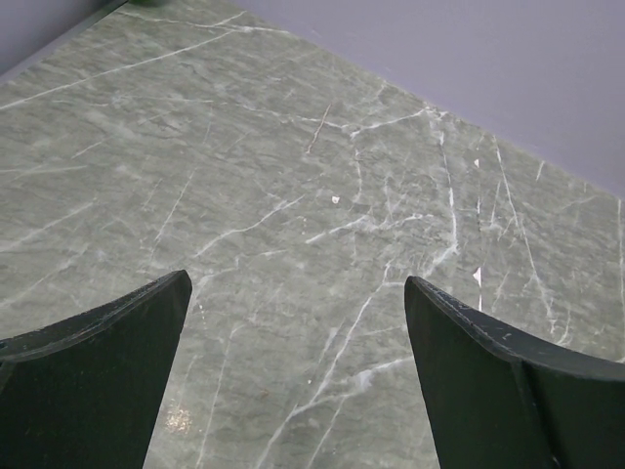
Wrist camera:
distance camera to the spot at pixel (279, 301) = 32.2 cm
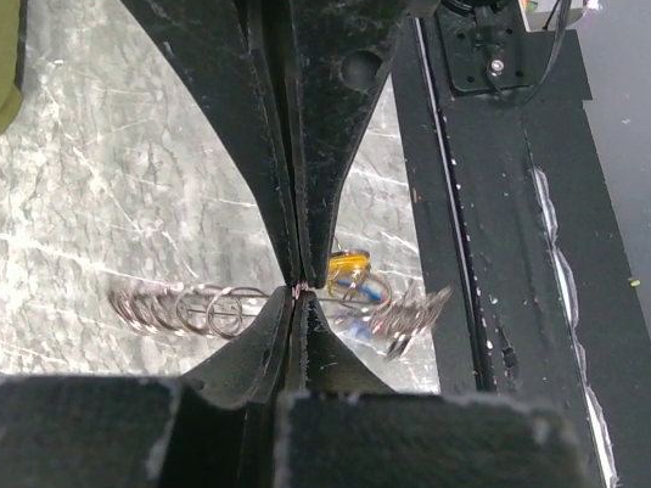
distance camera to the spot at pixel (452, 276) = 36.0 cm
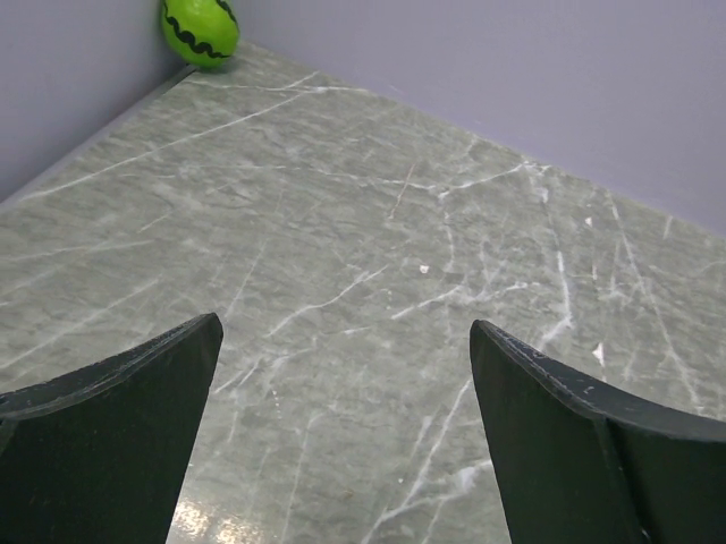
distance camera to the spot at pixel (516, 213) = 50.4 cm
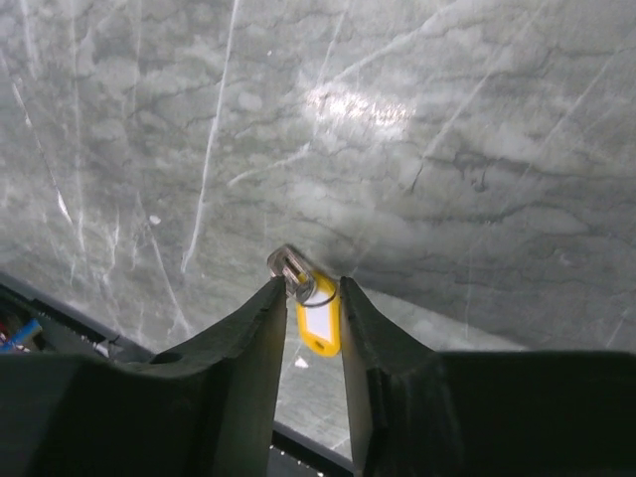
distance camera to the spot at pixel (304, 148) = 13.6 cm
